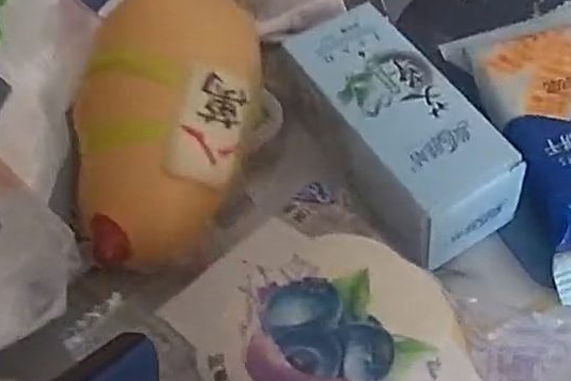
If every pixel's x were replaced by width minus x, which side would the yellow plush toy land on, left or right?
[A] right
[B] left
A
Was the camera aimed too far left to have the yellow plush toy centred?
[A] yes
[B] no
B
